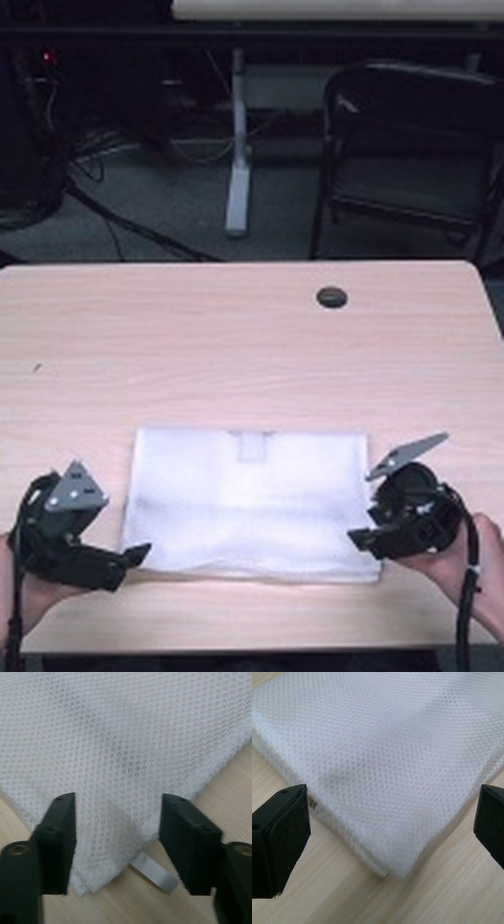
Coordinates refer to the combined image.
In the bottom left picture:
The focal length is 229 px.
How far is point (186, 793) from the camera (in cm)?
14.1
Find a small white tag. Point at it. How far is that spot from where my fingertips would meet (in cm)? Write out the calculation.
Where the fingertips would meet: at (117, 811), depth ≈ 11.2 cm
Small white tag: at (155, 874), depth ≈ 13.8 cm
Forward = object depth - fingertip depth = 13.8 - 11.2 = 2.6 cm
Right of the fingertips ≈ 2.5 cm
Down from the fingertips ≈ 4.0 cm
Distance = √(forward² + right² + down²) = √(2.6² + 2.5² + 4.0²) = 5.4 cm
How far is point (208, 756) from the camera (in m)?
0.15
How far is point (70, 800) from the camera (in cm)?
9.4
